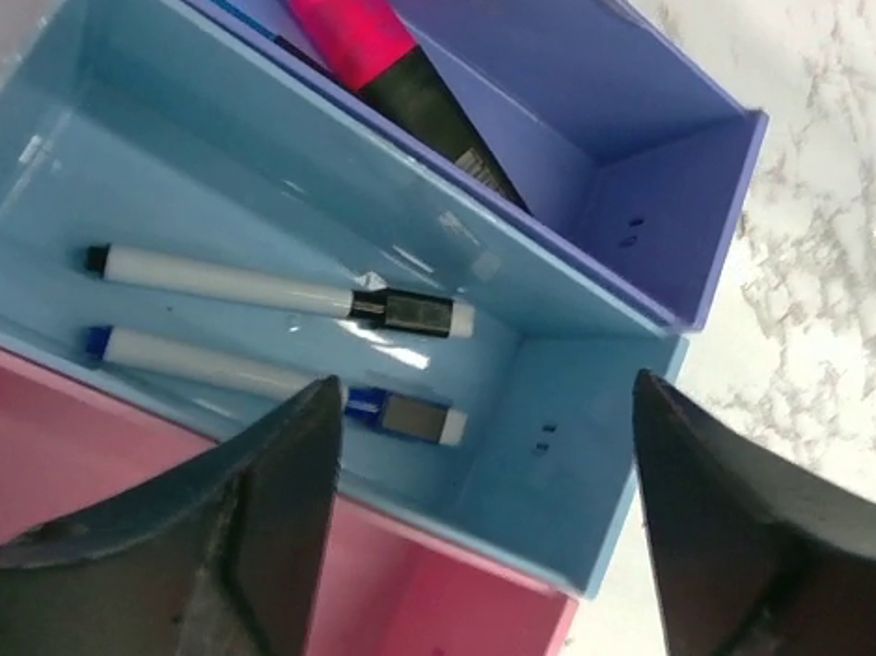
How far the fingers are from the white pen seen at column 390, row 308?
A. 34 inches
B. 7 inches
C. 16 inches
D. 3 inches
D.
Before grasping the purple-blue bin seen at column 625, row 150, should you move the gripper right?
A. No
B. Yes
B.
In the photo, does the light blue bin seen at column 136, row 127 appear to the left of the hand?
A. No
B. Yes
B.
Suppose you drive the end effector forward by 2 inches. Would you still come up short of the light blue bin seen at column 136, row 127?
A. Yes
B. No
A.
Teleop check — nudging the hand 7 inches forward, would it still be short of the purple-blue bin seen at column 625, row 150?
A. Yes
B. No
B.
